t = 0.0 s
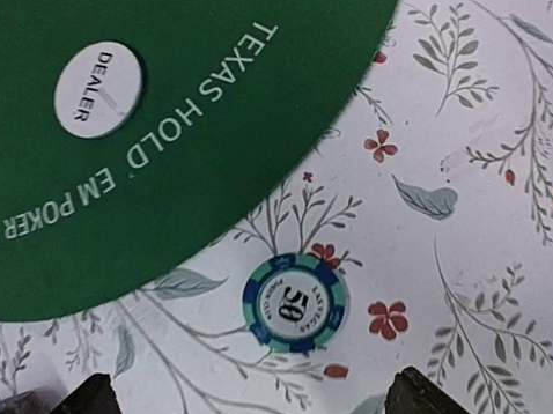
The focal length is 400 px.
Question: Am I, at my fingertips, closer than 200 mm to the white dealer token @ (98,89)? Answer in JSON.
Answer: {"answer": true}

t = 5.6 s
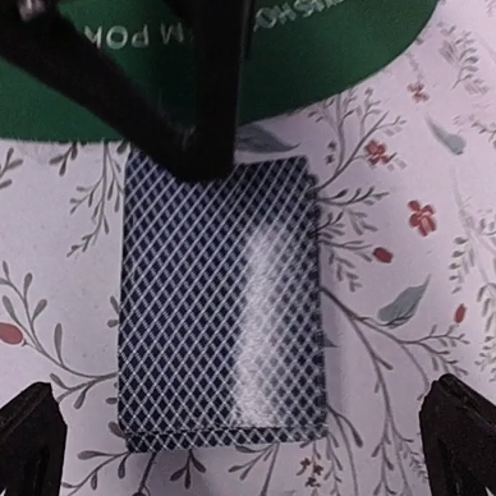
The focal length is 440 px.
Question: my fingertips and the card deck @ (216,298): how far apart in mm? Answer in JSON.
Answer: {"answer_mm": 35}

